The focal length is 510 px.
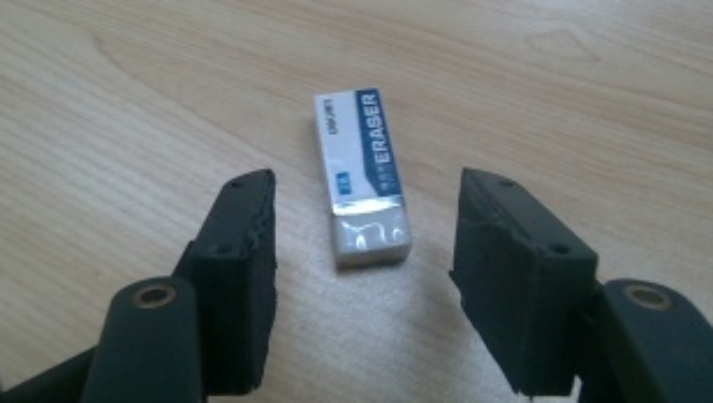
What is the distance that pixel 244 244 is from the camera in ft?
0.240

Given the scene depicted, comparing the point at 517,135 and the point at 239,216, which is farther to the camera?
the point at 517,135

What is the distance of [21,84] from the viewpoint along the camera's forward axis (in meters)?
0.140

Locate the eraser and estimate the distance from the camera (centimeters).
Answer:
(362, 179), 12.0 centimeters

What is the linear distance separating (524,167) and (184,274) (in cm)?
9.6

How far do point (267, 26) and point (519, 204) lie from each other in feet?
0.333

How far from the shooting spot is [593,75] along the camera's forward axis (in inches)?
5.83

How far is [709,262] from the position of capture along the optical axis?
0.421ft

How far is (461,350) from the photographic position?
0.387 feet

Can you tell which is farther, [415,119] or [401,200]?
[415,119]

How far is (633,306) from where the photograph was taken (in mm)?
67

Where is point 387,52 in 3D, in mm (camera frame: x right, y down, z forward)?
(9, -44, 149)

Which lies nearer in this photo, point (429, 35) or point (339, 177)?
point (339, 177)

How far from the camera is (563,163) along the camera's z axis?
5.39 inches

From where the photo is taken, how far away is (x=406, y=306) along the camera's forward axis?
0.397ft

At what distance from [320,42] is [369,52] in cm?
1.5

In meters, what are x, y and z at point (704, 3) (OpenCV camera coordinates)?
(0.108, -0.062, 0.160)

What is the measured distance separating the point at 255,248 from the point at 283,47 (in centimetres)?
9.1
